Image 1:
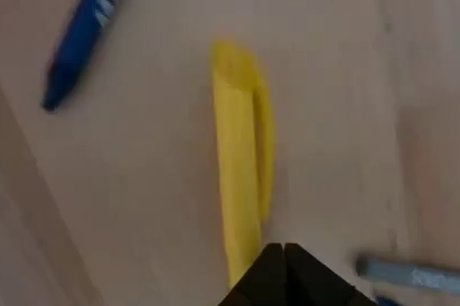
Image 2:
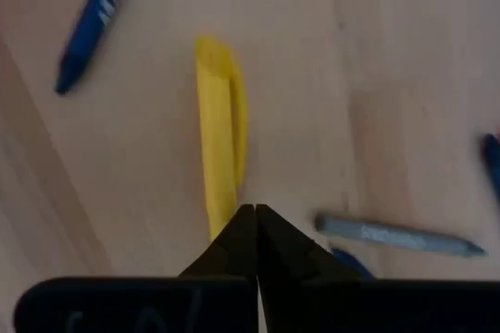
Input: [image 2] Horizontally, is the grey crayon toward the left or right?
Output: Right
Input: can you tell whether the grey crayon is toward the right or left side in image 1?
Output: Right
